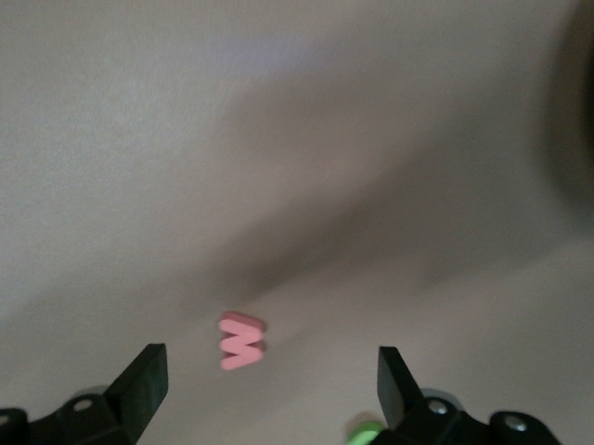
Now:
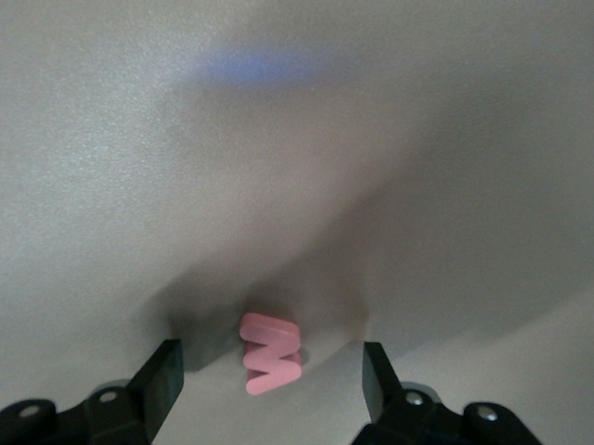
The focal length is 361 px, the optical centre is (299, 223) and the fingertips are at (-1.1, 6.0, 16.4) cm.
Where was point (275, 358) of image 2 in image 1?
[245, 344]
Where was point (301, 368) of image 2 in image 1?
[262, 352]
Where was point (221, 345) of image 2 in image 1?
[204, 332]
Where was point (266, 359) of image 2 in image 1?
[238, 345]
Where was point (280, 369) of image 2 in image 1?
[248, 352]
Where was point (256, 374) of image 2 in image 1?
[229, 355]
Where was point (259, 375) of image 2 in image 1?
[231, 356]
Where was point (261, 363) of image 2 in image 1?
[233, 347]
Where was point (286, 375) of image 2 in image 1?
[252, 357]
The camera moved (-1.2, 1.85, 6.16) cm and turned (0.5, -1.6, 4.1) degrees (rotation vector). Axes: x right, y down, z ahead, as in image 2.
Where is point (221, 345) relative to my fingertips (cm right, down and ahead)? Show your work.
Same point in image 1: (204, 332)
Lens distortion: small
With the camera's turn undone = (204, 332) rotated by (-0.5, 1.6, -4.1) degrees = (223, 341)
Shift in y = 341 - 345 = -4 px, too small to triangulate
Estimated depth ≈ 15.3 cm
Right of the camera = (x - centre x) · depth / focal length = (221 - 299) · 15.3 / 361 = -3.3 cm
Down from the camera = (y - centre y) · depth / focal length = (345 - 223) · 15.3 / 361 = 5.2 cm
Offset = (right, down, depth) - fingertips = (-3.3, 5.2, 15.3) - (-1.1, 6.0, 16.4) = (-2.2, -0.8, -1.1) cm
Between the fingers? maybe
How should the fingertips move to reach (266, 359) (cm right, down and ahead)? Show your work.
Same point in image 1: (238, 345)
Lens distortion: small
With the camera's turn undone = (238, 345) rotated by (-0.5, 1.6, -4.1) degrees = (257, 352)
Shift in x = 257 - 266 = -9 px, too small to triangulate
Estimated depth ≈ 14.8 cm
Right of the camera = (x - centre x) · depth / focal length = (266 - 299) · 14.8 / 361 = -1.4 cm
Down from the camera = (y - centre y) · depth / focal length = (359 - 223) · 14.8 / 361 = 5.6 cm
Offset = (right, down, depth) - fingertips = (-1.4, 5.6, 14.8) - (-1.1, 6.0, 16.4) = (-0.3, -0.4, -1.6) cm
Between the fingers? yes
